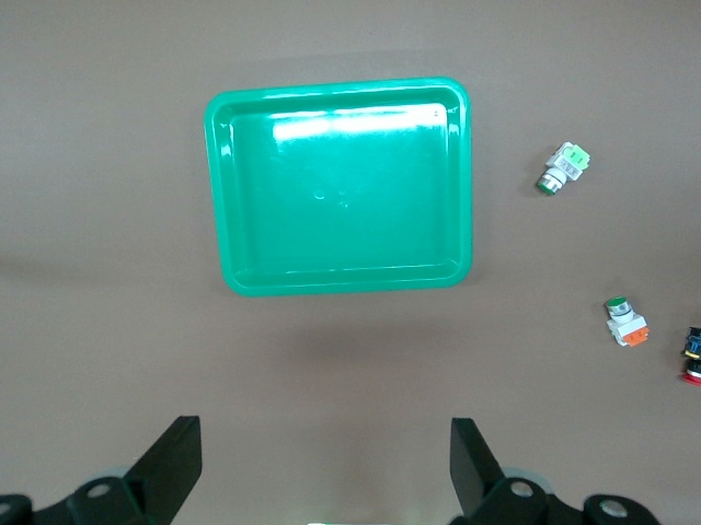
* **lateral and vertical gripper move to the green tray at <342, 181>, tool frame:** left 0.01 m, up 0.14 m
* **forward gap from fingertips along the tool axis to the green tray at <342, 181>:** 0.42 m
